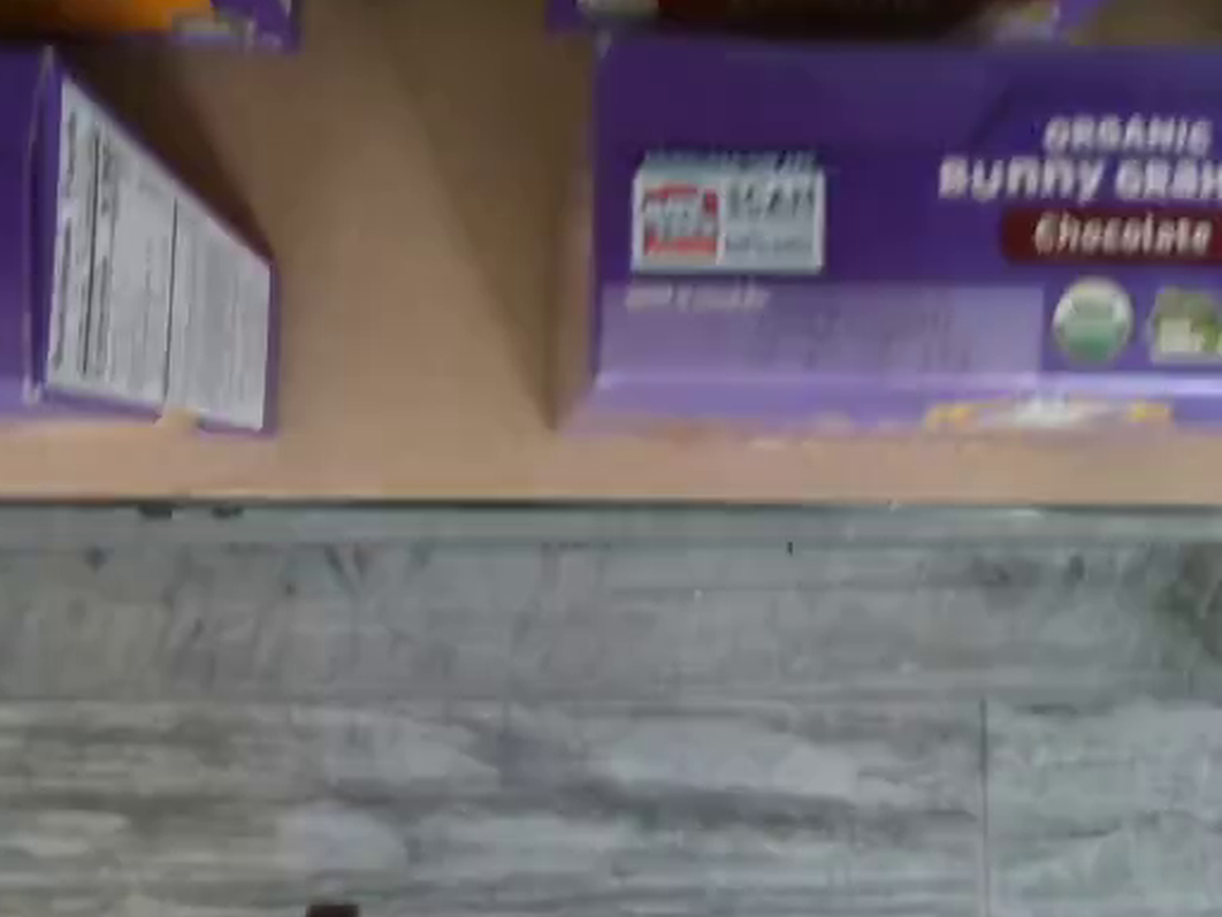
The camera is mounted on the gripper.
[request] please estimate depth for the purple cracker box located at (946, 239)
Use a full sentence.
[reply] The purple cracker box located at (946, 239) sits 7.4 inches from the camera.
